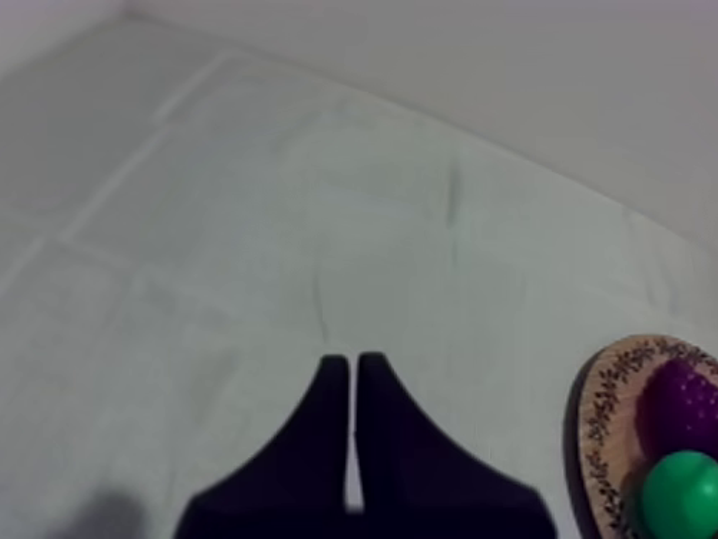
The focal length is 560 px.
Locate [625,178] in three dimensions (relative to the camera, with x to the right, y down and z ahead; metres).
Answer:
(0.339, -0.116, 0.641)

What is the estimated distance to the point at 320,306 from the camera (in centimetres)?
39.0

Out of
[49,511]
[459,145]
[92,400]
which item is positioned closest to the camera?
[49,511]

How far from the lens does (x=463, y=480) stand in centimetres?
7.2

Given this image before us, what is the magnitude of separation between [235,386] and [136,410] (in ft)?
0.204

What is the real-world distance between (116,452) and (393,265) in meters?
0.256

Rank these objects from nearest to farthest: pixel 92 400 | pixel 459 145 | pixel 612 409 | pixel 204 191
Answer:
pixel 92 400 < pixel 612 409 < pixel 204 191 < pixel 459 145

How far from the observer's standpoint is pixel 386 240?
1.518 feet

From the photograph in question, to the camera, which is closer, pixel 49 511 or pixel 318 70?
pixel 49 511

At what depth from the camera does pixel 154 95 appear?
53.2 cm

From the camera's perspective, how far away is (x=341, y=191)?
1.624 feet

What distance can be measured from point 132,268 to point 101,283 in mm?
27

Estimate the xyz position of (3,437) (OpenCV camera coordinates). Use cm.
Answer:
(-19.7, 9.3, 25.1)

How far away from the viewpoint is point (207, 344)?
339mm

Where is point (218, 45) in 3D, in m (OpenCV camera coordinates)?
(-0.176, -0.284, 0.645)

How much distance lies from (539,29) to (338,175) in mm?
296

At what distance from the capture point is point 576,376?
0.409m

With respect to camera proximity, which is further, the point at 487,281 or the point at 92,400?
the point at 487,281

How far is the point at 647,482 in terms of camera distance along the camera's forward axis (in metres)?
0.314

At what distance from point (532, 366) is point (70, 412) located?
1.058 feet

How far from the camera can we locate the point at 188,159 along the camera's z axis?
46.9cm

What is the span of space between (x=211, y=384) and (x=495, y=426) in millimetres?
187
